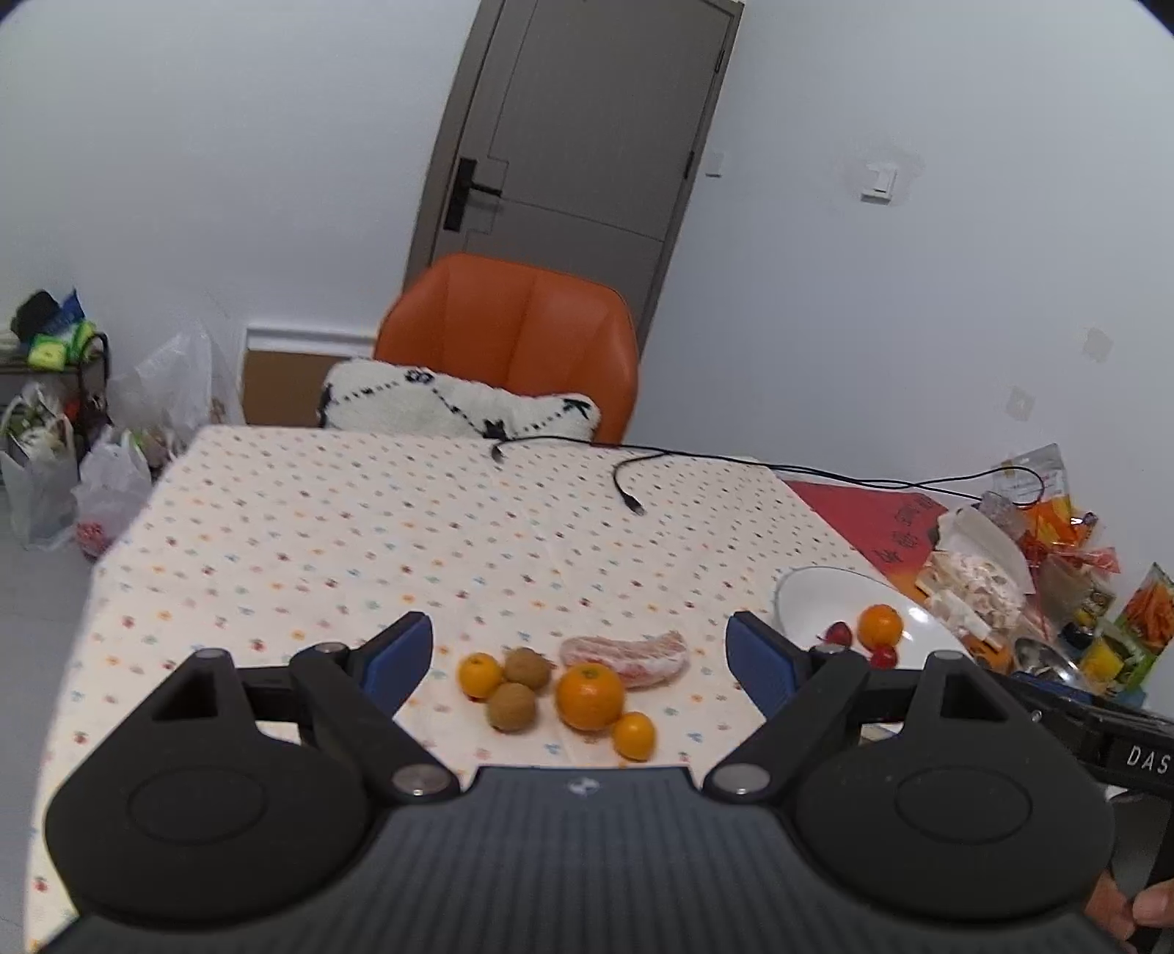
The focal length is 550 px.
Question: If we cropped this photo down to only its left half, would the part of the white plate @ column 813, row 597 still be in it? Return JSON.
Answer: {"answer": "no"}

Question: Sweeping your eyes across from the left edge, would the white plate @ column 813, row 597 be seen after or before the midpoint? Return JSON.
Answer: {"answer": "after"}

